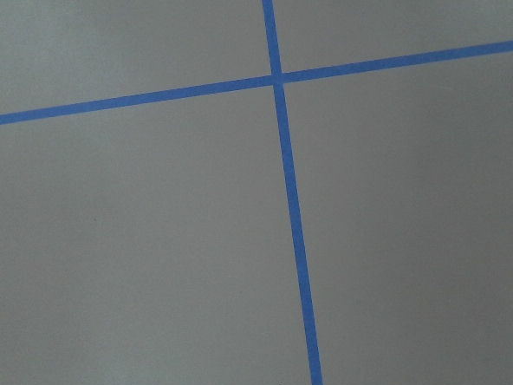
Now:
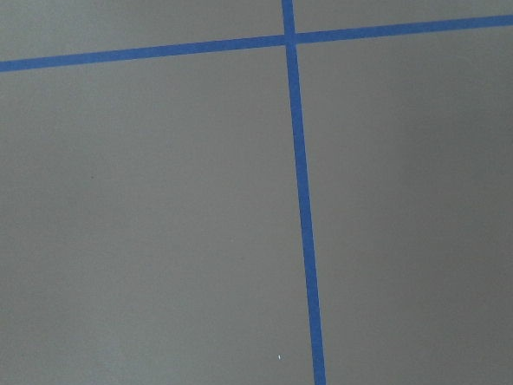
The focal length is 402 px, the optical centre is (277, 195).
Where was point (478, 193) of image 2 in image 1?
[468, 220]
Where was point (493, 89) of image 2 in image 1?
[477, 117]
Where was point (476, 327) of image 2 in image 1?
[473, 352]
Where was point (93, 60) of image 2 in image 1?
[92, 108]
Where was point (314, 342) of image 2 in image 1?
[313, 373]
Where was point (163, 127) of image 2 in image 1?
[160, 168]
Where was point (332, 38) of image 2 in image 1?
[317, 76]
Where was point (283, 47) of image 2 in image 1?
[271, 86]
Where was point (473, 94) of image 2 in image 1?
[458, 122]
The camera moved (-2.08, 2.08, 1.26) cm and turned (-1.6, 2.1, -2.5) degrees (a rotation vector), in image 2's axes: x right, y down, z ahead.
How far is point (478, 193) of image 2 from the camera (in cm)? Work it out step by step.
Match in image 1: (468, 220)
Lens distortion: small
With the camera's turn undone = (468, 220) rotated by (1.6, -2.1, 2.5) degrees = (449, 216)
Shift in x = 449 - 478 = -29 px
Pixels from centre = 449 - 277 = 172 px
Depth = (focal length × move right - pixels from centre × move ahead) / shift = (402 × (-2.08) - 172 × 1.26) / (-29) = (-836.16 - 216.72) / (-29) = -1052.88 / (-29) = 36.3 cm
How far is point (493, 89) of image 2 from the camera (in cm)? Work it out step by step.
Match in image 1: (477, 117)
Lens distortion: small
With the camera's turn undone = (477, 117) rotated by (1.6, -2.1, 2.5) degrees = (463, 115)
Shift in x = 463 - 493 = -30 px
Pixels from centre = 463 - 277 = 186 px
Depth = (focal length × move right - pixels from centre × move ahead) / shift = (402 × (-2.08) - 186 × 1.26) / (-30) = (-836.16 - 234.36) / (-30) = -1070.52 / (-30) = 35.7 cm
